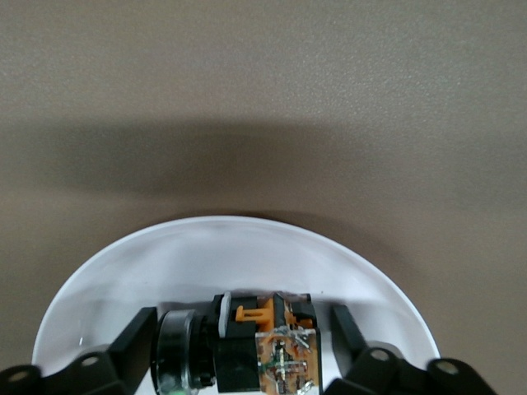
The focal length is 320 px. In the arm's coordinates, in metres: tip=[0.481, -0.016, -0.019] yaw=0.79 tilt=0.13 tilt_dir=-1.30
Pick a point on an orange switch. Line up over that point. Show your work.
Orange switch: at (256, 346)
Spot straight below the gripper: (244, 314)
Error right in the picture ≈ 0.010 m
Error up in the picture ≈ 0.013 m (as if seen from straight overhead; perspective puts the point's pixel below the landing spot)
Picture right, in the arm's axes = (cos(yaw), sin(yaw)) = (cos(0.79), sin(0.79)) = (0.704, 0.710)
Picture up, in the arm's axes = (-sin(yaw), cos(yaw)) = (-0.710, 0.704)
Move = error right * picture right + error up * picture up = 0.010 * (0.704, 0.710) + 0.013 * (-0.710, 0.704) = (-0.002, 0.016) m
New position = tip + move = (0.481, -0.016) + (-0.002, 0.016) = (0.479, 0.000) m
Length of the move = sqrt((-0.002)^2 + 0.016^2) = 0.016 m
Lined up already (within 0.02 m)? 0.016 < 0.02, so yes
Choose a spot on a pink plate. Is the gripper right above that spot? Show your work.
Pink plate: at (248, 248)
Spot straight below the gripper: (244, 314)
Error right in the picture ≈ 0.005 m
Error up in the picture ≈ 0.045 m
Picture right, in the arm's axes = (cos(yaw), sin(yaw)) = (cos(0.79), sin(0.79)) = (0.704, 0.710)
Picture up, in the arm's axes = (-sin(yaw), cos(yaw)) = (-0.710, 0.704)
Move = error right * picture right + error up * picture up = 0.005 * (0.704, 0.710) + 0.045 * (-0.710, 0.704) = (-0.028, 0.035) m
New position = tip + move = (0.481, -0.016) + (-0.028, 0.035) = (0.453, 0.019) m
Length of the move = sqrt((-0.028)^2 + 0.035^2) = 0.045 m
Lined up (within 0.02 m)? 0.045 >= 0.02, so no
